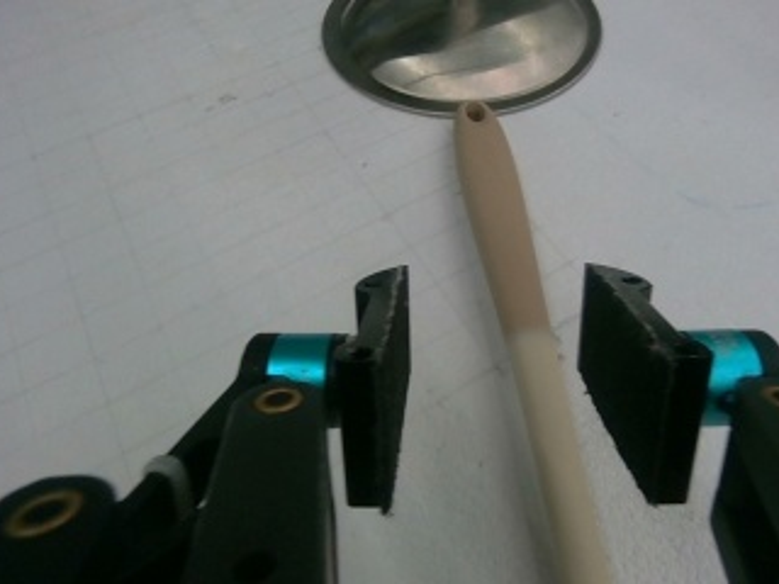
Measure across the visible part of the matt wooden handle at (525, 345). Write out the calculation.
Real span ≈ 1.6 cm
Opposite edges: (509, 350), (554, 339)
Span in pixels = √((554 − 509)² + (350 − 339)²) = 46 px
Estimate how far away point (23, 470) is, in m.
0.168
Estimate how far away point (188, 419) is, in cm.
17.5
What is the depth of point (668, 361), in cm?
7.3
